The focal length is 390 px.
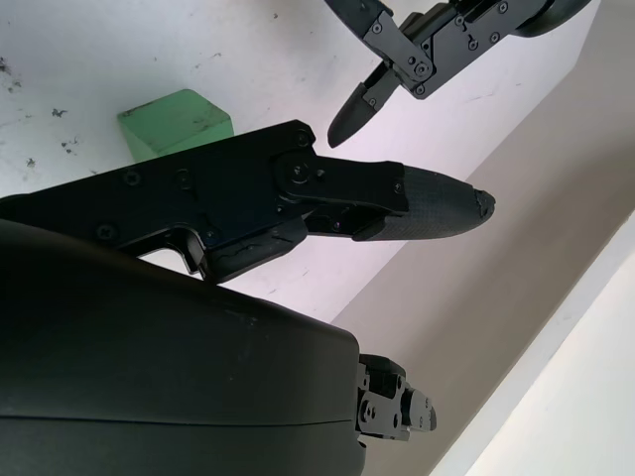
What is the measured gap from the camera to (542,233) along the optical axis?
91.4 centimetres

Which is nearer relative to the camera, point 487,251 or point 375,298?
point 375,298

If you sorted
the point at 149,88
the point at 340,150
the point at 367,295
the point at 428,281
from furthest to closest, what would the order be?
the point at 428,281 → the point at 367,295 → the point at 340,150 → the point at 149,88

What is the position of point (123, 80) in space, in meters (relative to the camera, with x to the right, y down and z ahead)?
(-0.113, -0.088, 0.215)

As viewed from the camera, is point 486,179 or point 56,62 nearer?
point 56,62

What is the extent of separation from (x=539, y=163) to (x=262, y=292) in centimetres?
77.3

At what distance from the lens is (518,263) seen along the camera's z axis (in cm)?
89.1

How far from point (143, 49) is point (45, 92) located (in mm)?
55

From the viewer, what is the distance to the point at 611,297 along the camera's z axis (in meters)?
0.795

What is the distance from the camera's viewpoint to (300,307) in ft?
1.803

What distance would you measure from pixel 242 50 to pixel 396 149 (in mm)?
281

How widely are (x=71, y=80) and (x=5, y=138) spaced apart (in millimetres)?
43

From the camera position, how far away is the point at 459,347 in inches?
32.48

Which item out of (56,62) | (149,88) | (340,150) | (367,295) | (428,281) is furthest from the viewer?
(428,281)

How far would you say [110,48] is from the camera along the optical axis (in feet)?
0.660

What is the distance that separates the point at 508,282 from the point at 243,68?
2.624 ft

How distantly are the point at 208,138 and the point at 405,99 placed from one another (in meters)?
0.289

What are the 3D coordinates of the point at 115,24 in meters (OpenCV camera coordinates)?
(-0.107, -0.109, 0.196)

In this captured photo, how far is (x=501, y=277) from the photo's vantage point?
0.879m

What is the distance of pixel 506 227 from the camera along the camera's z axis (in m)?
0.894

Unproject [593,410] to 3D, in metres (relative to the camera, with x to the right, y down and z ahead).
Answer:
(0.511, 0.326, 0.737)

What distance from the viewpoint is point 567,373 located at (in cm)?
75.3

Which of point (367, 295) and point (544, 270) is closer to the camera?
point (367, 295)
